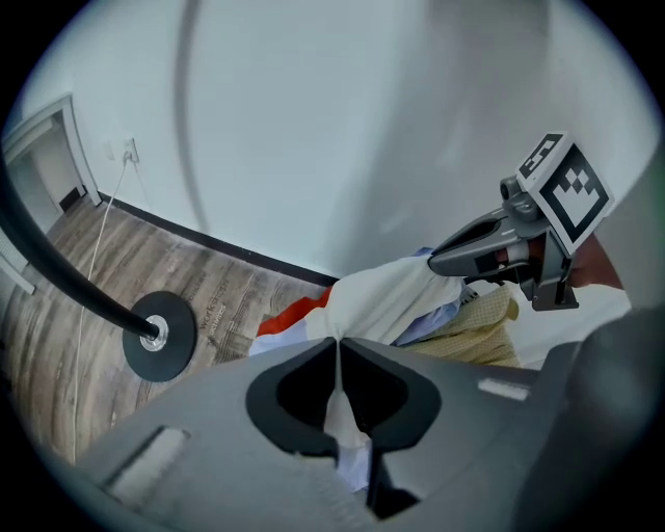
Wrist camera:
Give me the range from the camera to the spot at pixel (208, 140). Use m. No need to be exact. approximately 0.25 meters
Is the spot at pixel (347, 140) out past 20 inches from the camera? no
